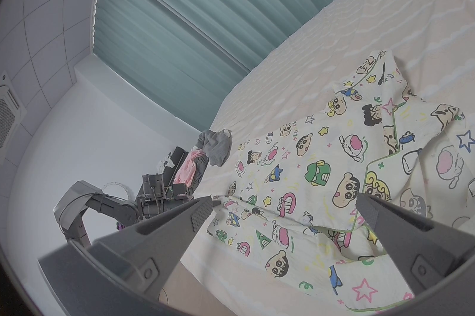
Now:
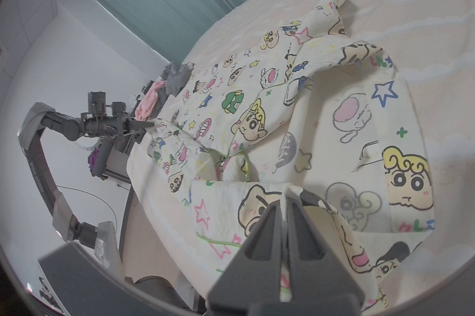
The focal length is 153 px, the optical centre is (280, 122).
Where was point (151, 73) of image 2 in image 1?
[177, 139]
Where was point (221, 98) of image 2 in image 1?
[300, 170]
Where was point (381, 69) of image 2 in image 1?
[457, 122]
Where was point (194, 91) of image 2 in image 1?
[249, 161]
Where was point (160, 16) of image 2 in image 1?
[180, 85]
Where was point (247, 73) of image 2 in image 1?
[322, 142]
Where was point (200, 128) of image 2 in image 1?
[283, 204]
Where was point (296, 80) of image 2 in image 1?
[414, 152]
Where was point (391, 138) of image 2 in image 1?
out of view
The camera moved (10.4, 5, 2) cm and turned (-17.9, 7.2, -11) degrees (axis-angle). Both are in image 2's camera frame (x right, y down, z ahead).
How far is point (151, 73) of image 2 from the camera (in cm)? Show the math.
In image 1: (177, 139)
Lens distortion: too large to triangulate
Depth ≈ 193.9 cm
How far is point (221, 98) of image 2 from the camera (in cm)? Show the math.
In image 1: (300, 170)
Lens distortion: small
With the camera's turn undone = (300, 170) rotated by (17.9, -7.2, 11) degrees = (276, 122)
Disparity in x = 276 - 221 = 55 px
Pixels from centre = 276 - 280 = -4 px
Depth = (focal length * move right - pixels from centre * move ahead) / disparity = (153 * 10.4 - (-4) * 2) / 55 = (1591.2 - (-8)) / 55 = 1599.2 / 55 = 29.1 cm
